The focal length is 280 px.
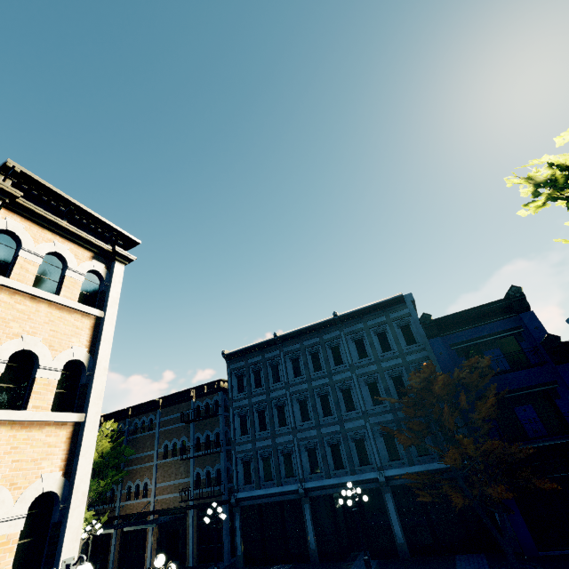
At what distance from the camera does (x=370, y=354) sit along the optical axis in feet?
63.6

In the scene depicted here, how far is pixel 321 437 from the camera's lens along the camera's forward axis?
1842 cm

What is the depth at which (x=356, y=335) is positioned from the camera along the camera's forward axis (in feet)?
66.3

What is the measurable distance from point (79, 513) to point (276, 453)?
1586 cm

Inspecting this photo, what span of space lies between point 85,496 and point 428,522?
16.5m

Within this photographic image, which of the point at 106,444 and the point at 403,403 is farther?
the point at 106,444

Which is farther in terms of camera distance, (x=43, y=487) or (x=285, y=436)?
(x=285, y=436)

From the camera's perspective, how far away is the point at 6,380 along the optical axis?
5465 millimetres

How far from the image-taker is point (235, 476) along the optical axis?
19.9 m

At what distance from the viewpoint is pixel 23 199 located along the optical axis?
21.6 feet

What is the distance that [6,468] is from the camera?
16.1 feet

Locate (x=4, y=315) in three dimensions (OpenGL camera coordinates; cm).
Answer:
(-557, -61, -565)

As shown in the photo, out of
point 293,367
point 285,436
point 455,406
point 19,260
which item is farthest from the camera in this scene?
point 293,367

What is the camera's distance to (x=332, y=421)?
18500mm

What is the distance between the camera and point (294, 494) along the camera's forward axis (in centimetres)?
1770

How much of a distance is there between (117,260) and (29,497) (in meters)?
5.63

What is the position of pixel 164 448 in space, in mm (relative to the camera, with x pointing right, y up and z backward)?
(-10467, -14252, -24719)

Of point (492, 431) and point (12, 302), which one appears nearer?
point (12, 302)

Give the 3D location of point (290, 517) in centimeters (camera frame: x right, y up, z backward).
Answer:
(36, -1436, -1750)

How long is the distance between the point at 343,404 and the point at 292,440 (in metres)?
4.26

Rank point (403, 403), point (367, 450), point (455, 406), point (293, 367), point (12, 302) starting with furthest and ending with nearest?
point (293, 367)
point (367, 450)
point (403, 403)
point (455, 406)
point (12, 302)

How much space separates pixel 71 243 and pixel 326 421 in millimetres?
17430

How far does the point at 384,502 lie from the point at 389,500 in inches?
13.7
